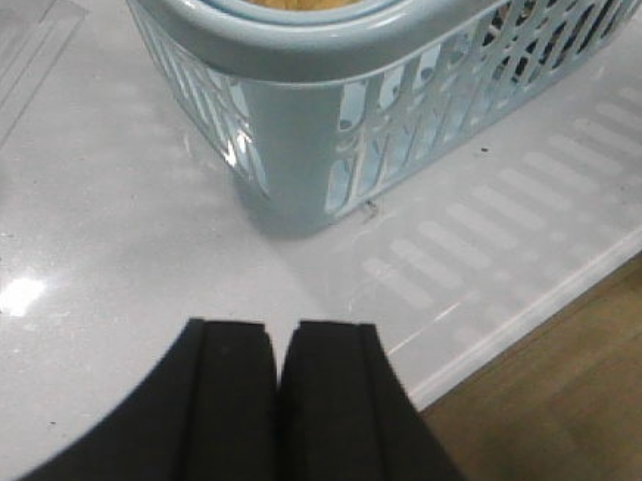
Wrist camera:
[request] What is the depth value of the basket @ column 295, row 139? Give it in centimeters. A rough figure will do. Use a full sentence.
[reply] The distance from the camera to the basket @ column 295, row 139 is 29 centimeters.
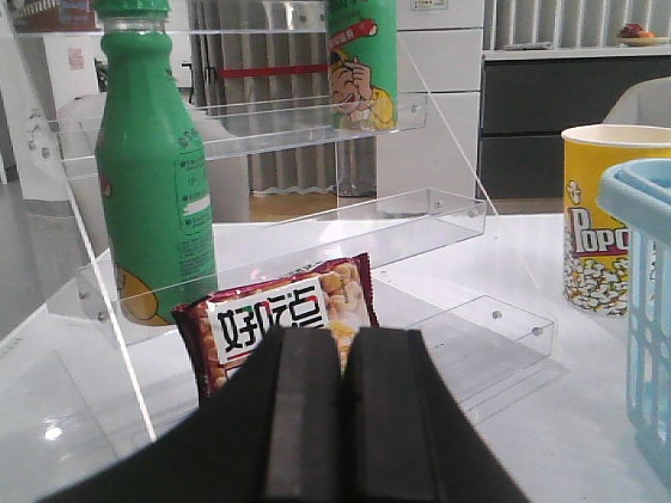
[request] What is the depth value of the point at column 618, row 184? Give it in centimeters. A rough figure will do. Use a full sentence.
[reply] The distance from the camera to the point at column 618, row 184 is 35 centimeters.
